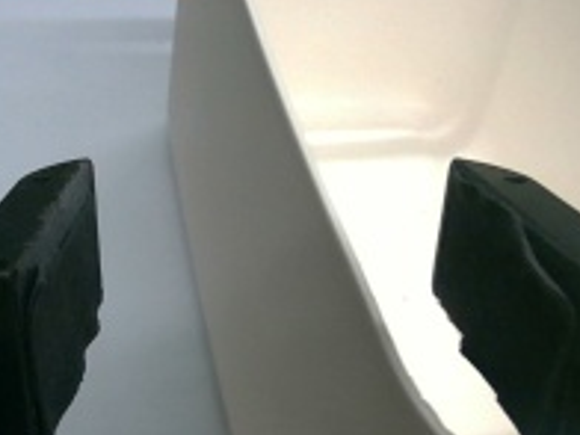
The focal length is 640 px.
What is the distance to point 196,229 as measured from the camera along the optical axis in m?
0.26

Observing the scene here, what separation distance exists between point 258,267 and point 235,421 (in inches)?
3.20

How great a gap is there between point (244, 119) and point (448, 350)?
0.528 feet

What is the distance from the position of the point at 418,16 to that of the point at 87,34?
183mm

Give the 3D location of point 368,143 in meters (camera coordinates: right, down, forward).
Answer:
(0.041, -0.040, 0.355)

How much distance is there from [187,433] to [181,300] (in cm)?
5.8

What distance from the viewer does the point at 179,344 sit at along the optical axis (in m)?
0.26

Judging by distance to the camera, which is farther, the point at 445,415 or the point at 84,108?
the point at 84,108

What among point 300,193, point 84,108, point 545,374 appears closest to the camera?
point 545,374

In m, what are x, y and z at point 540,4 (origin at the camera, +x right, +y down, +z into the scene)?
(0.116, -0.100, 0.316)

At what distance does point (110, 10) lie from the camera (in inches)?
14.96

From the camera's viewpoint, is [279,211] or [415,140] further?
[415,140]

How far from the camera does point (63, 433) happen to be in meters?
0.23

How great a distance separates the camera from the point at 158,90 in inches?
13.65

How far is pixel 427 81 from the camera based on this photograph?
0.37 meters

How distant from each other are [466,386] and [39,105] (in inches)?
9.61

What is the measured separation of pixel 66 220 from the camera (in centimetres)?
8.8

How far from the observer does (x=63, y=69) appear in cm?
34.1

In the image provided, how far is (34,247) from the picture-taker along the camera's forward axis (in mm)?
78

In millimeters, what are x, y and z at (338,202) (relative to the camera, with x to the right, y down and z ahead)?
(23, -7, 325)

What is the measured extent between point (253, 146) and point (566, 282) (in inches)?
3.99

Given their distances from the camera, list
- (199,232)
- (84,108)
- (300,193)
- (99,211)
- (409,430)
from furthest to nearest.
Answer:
(84,108)
(99,211)
(199,232)
(300,193)
(409,430)

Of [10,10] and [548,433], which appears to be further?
[10,10]
